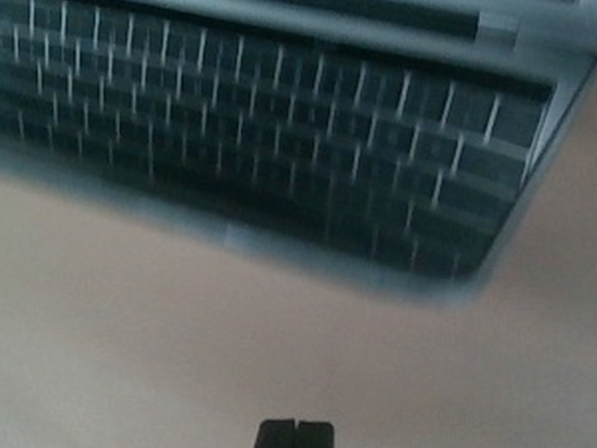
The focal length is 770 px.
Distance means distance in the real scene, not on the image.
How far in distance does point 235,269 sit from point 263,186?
0.067m

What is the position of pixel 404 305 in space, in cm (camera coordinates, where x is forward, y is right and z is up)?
(36.5, 5.1, -3.9)

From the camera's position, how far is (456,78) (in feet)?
0.959

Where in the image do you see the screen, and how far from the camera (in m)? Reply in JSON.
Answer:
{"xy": [269, 128], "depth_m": 0.340}

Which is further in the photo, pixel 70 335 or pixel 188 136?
pixel 70 335

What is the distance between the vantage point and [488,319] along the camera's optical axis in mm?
349

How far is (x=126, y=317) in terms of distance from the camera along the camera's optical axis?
0.460m

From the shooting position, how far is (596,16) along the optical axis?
260mm

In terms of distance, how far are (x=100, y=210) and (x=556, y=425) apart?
0.259 metres

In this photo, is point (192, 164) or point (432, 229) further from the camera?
point (192, 164)

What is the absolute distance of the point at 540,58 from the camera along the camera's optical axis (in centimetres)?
27.6

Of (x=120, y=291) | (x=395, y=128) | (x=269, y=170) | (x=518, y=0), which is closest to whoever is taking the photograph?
(x=518, y=0)

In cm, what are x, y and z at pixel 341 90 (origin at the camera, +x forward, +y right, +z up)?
(31.7, 1.8, 5.5)

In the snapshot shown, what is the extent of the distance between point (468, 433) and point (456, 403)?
0.019 metres

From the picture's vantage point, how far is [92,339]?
0.483 metres

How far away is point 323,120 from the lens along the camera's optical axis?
326mm

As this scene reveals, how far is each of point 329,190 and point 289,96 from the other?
0.044 m

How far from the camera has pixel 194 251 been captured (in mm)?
409
